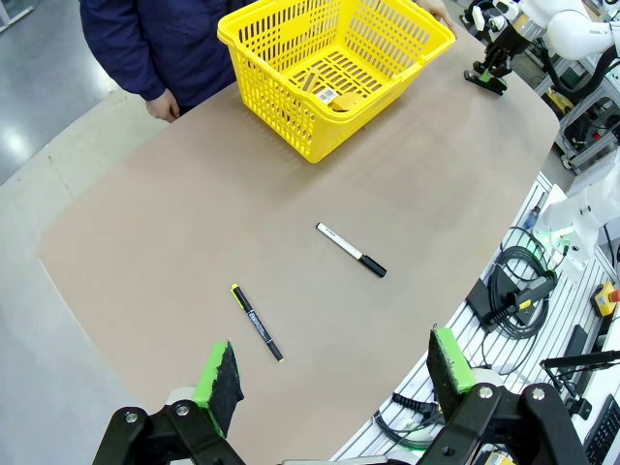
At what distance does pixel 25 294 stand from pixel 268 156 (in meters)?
1.426

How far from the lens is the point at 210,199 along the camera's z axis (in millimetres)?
556

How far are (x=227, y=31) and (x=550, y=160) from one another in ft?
7.853

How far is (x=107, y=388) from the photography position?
1.169m

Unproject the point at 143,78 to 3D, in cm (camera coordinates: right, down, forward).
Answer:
(-35.0, -33.2, 63.0)

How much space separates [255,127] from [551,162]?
2.277 metres

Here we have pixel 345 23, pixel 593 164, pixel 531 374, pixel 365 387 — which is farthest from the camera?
pixel 593 164

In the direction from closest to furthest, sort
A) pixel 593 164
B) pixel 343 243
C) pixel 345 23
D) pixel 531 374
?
1. pixel 343 243
2. pixel 345 23
3. pixel 531 374
4. pixel 593 164

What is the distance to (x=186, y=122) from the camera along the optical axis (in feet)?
1.944

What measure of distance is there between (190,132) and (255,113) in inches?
4.92

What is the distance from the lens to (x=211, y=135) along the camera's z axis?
59.3 cm

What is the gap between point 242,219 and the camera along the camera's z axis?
1.822ft

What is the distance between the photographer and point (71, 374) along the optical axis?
1.152 meters

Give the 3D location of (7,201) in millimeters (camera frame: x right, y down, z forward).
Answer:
(-1555, -182, 1308)

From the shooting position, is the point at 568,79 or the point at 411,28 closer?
the point at 411,28

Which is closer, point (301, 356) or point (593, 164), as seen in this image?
point (301, 356)

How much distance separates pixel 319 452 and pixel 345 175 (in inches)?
18.15

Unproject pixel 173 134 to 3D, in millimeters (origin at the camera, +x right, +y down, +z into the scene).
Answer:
(-245, -184, 582)

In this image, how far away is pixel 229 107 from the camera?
0.617 metres

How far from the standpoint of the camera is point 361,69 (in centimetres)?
69.3

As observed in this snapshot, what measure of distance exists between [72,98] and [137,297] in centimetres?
174.6

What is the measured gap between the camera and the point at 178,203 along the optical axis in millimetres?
545

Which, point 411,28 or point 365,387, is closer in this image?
point 365,387
